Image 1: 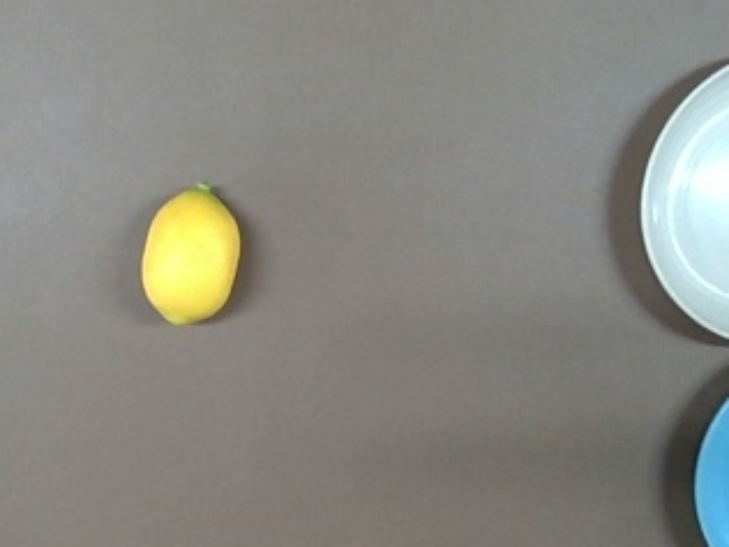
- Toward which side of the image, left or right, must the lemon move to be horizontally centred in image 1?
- Right
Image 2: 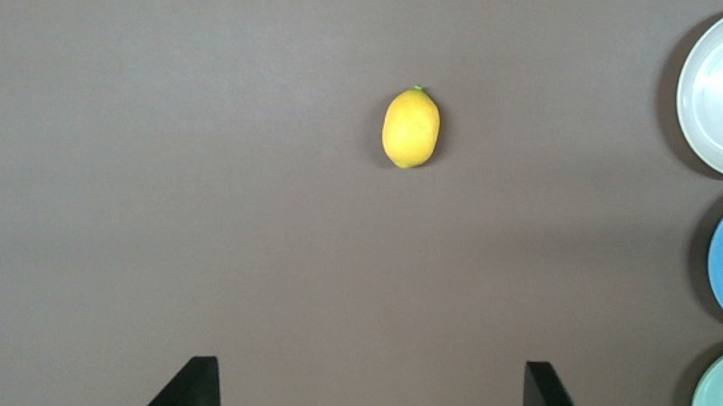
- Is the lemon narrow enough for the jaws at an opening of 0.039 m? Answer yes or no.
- No
